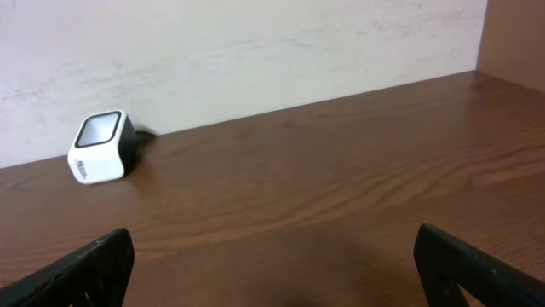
Query: How far away does the scanner located at (x=100, y=147) sit from the point where this was shot?
1: 44.9 centimetres
2: 77.1 centimetres
3: 132.3 centimetres
Result: 1
Query: teleop here, will the scanner located at (x=100, y=147) fit between the pads at 8 centimetres open?
1: No
2: Yes
Result: 1
